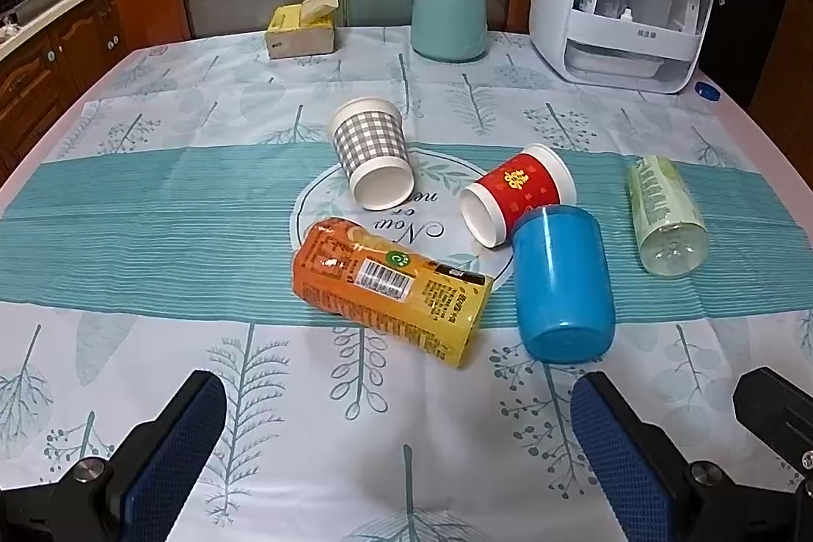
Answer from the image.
Suppose the small blue cap seen at (706,90) is dragged straight away from the teal canister. Which way does it move in the camera's view, right or left?

Right.

Someone named the side of the blue plastic cup seen at (563,292) that the grey checked paper cup seen at (372,155) is on and got it right. Which side did they name, left or right?

Left.

Which side edge, right or left, could the blue plastic cup seen at (563,292) reach only after the longer sideways trip?

Left.

From the camera's viewpoint, on which side of the red paper cup seen at (517,193) is the pale green bottle seen at (665,215) not located: left or right?

Left.

If air were blown at the pale green bottle seen at (665,215) from the outside inward toward the photo's middle, which way would the pale green bottle seen at (665,215) be pushed, right or left?

Left.

